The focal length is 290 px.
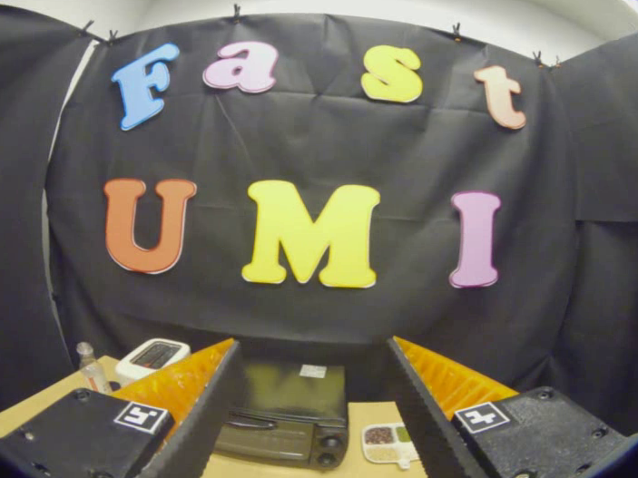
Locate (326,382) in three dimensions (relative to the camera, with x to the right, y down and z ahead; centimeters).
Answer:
(1.5, 32.6, 51.4)

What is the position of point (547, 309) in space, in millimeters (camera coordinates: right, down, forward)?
(754, 276, 712)

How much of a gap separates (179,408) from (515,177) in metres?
0.96

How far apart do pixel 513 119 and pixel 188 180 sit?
1.06 meters

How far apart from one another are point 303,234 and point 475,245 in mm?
485

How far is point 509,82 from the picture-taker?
0.72 m

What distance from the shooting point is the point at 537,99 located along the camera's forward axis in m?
0.70

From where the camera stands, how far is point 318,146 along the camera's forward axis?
786 mm

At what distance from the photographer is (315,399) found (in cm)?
44.7

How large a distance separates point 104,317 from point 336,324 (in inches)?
28.94

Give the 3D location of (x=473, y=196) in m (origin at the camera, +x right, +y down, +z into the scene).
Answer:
(0.441, -0.136, 0.745)

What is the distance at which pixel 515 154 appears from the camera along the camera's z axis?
2.390 ft

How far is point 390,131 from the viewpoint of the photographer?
2.555 feet

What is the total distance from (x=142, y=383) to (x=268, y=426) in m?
0.38

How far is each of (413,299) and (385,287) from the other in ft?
0.30

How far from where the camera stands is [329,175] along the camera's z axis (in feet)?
2.58

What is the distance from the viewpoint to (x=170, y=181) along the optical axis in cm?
76.4

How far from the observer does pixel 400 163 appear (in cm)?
78.1
